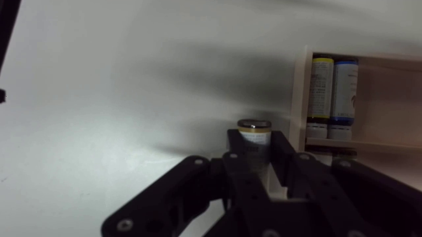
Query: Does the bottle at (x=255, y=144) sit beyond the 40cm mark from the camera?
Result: no
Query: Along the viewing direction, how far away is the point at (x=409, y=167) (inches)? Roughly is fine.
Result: It's roughly 10in from the lens.
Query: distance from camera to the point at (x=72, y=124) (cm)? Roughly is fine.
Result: Depth: 24cm.
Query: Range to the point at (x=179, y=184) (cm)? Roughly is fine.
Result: About 10cm.
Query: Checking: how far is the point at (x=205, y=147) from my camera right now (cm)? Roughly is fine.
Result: Roughly 24cm from the viewpoint.
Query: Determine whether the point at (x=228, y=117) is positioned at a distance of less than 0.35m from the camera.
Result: yes
